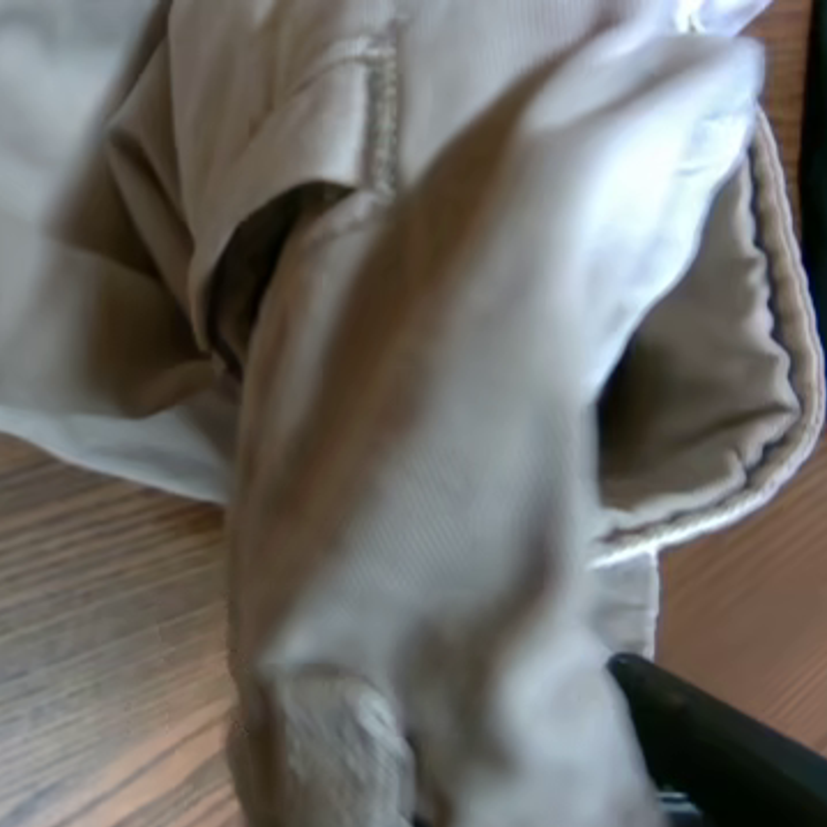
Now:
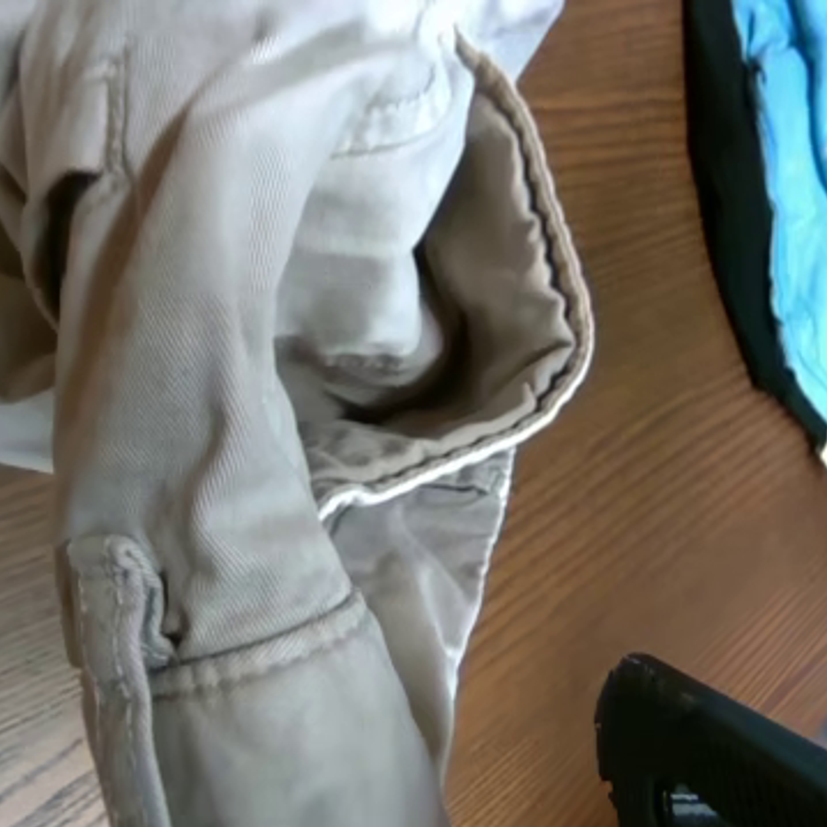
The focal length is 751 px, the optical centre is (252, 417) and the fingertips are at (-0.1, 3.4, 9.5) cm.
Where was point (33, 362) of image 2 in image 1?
[162, 374]
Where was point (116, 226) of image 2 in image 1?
[372, 262]
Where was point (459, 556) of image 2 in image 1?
[619, 631]
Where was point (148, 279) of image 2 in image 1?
[460, 360]
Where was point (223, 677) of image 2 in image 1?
out of view
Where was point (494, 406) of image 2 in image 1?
[675, 471]
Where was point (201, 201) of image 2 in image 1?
[553, 260]
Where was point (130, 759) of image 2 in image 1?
out of view
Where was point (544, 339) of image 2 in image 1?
[756, 400]
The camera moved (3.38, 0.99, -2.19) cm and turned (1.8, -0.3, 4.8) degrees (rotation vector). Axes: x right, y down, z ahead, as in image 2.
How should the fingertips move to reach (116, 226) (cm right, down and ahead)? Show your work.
Same point in image 1: (372, 262)
Lens distortion: small
With the camera's turn undone = (372, 262) rotated by (-1.8, 0.3, -4.8) degrees = (363, 277)
Parallax in x = 363 − 116 = 247 px
Pixels from centre = 363 − 252 = 111 px
Depth = (focal length × move right − pixels from centre × move ahead) / parallax = (751 × 3.38 − 111 × (-2.19)) / 247 = (2538.38 − (-243.09)) / 247 = 2781.47 / 247 = 11.3 cm
Right of the camera = (x − centre x) × depth / focal length = (116 − 252) × 11.3 / 751 = -2.0 cm
Down from the camera = (y − centre y) × depth / focal length = (226 − 417) × 11.3 / 751 = -2.9 cm
From the fingertips = (right, down, depth) − fingertips = (-2.0, -2.9, 11.3) − (-0.1, 3.4, 9.5) = (-1.9, -6.3, 1.8) cm
If I closed now, would that point be between the fingertips? no
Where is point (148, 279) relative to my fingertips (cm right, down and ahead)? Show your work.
Same point in image 1: (460, 360)
Lens distortion: small
With the camera's turn undone = (460, 360) rotated by (-1.8, 0.3, -4.8) degrees = (459, 366)
Parallax in x = 459 − 148 = 311 px
Pixels from centre = 459 − 252 = 207 px
Depth = (focal length × move right − pixels from centre × move ahead) / parallax = (751 × 3.38 − 207 × (-2.19)) / 311 = (2538.38 − (-453.33)) / 311 = 2991.71 / 311 = 9.6 cm
Right of the camera = (x − centre x) × depth / focal length = (148 − 252) × 9.6 / 751 = -1.3 cm
Down from the camera = (y − centre y) × depth / focal length = (279 − 417) × 9.6 / 751 = -1.8 cm
From the fingertips = (right, down, depth) − fingertips = (-1.3, -1.8, 9.6) − (-0.1, 3.4, 9.5) = (-1.2, -5.2, 0.1) cm
If I closed now, would that point be between the fingertips? no
